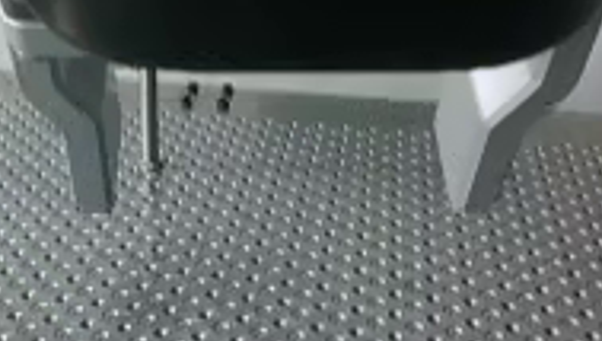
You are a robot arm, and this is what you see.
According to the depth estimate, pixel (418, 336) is 51.3 centimeters from the camera.
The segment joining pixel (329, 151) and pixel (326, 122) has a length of 5.2 centimeters.
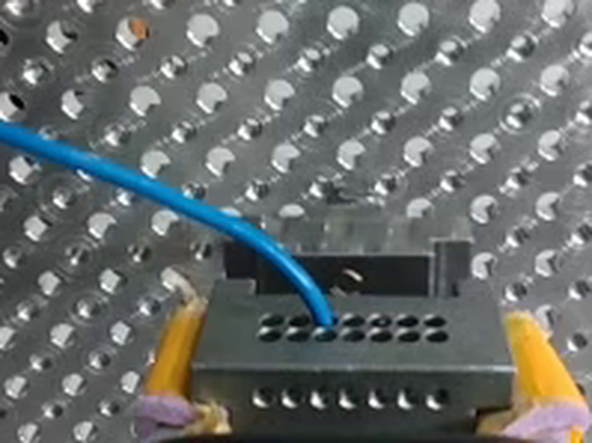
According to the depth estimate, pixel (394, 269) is 13.9 centimeters from the camera.
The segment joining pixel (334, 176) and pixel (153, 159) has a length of 5.6 centimeters.
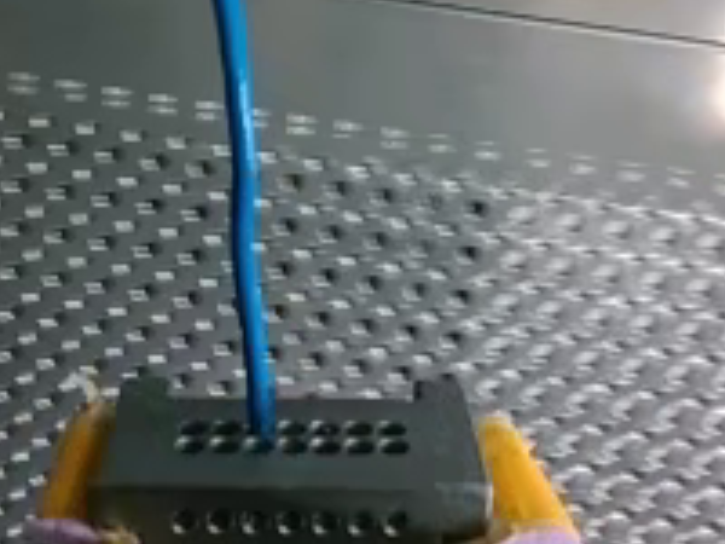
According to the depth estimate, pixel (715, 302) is 48.5 centimeters from the camera.
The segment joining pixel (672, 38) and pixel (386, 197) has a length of 13.2 centimeters.
